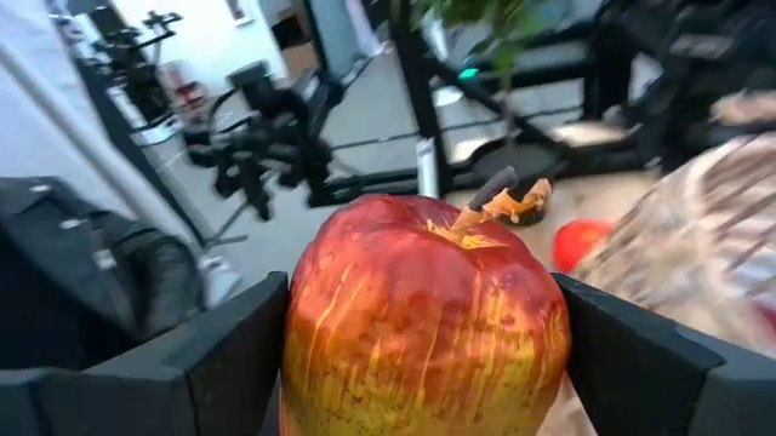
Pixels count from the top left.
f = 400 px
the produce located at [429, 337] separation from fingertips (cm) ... 3.5
